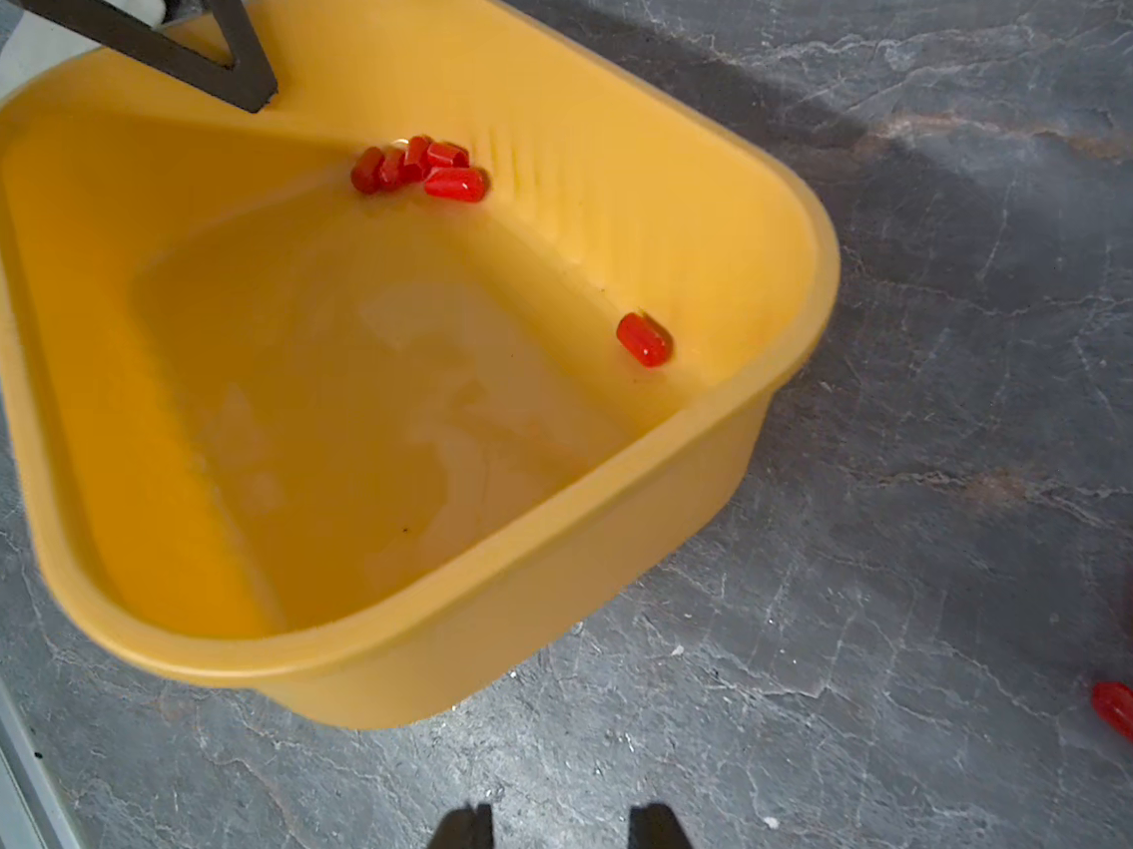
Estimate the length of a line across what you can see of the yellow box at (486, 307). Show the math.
Real span ≈ 17.8 cm
Endpoints: (18, 465), (815, 198)
Span in the image = √((815 − 18)² + (465 − 198)²) = 841 px
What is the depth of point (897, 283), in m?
0.212
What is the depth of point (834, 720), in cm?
19.9
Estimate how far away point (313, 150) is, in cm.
28.9
